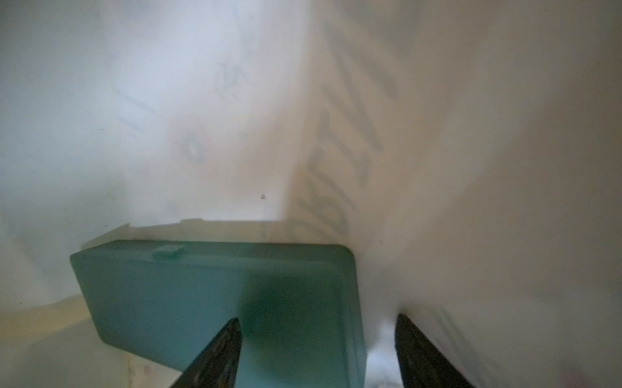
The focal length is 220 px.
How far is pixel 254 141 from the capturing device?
0.09m

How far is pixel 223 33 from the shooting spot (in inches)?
3.31

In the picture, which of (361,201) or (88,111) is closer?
(361,201)

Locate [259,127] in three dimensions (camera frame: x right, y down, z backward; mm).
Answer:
(-22, -28, -90)

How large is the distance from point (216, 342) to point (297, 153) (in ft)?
0.23

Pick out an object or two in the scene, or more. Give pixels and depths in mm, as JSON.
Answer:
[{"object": "teal pencil case", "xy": [202, 289], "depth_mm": 97}]

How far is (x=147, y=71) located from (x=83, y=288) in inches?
4.89

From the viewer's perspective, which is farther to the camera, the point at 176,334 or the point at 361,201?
the point at 176,334

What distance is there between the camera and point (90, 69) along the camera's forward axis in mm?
107

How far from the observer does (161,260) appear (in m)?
0.10

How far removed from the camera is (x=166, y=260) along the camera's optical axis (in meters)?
0.10

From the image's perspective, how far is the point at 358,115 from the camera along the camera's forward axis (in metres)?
0.08

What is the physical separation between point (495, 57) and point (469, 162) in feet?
0.10

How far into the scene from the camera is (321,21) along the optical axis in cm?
7.5

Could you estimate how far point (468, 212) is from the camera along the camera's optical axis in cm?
7.6

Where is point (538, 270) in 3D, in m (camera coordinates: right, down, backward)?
(0.076, 0.022, -0.074)

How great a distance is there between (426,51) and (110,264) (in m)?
0.17
